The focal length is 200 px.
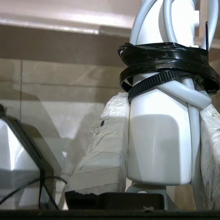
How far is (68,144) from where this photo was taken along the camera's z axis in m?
0.74

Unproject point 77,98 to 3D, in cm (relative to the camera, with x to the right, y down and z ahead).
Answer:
(-11.2, -4.0, 73.7)

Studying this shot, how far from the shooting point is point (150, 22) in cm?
11.8

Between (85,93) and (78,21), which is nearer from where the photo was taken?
(78,21)

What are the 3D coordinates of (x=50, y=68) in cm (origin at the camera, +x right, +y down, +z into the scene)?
(-20.2, -14.5, 73.1)

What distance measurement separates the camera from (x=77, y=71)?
28.98 inches

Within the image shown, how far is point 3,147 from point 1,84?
30.9 cm

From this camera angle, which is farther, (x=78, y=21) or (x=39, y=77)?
(x=39, y=77)

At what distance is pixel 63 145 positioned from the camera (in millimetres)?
734

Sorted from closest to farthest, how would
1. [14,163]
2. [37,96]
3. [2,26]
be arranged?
[2,26] < [14,163] < [37,96]

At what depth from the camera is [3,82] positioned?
721 millimetres

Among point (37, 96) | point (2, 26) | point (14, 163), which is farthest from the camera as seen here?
point (37, 96)

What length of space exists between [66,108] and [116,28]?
1.622 ft

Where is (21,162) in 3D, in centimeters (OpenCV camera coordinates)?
(-20.4, 12.5, 50.1)

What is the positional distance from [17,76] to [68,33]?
1.663 feet

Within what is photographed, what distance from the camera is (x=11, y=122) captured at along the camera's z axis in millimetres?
515

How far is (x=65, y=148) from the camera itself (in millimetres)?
735

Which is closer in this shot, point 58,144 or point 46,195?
point 46,195

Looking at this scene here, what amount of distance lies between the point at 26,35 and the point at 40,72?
1.454 feet

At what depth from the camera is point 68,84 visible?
2.409 feet

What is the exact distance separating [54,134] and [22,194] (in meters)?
0.26

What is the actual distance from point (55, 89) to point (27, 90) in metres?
0.09

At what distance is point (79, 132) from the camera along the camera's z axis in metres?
0.74
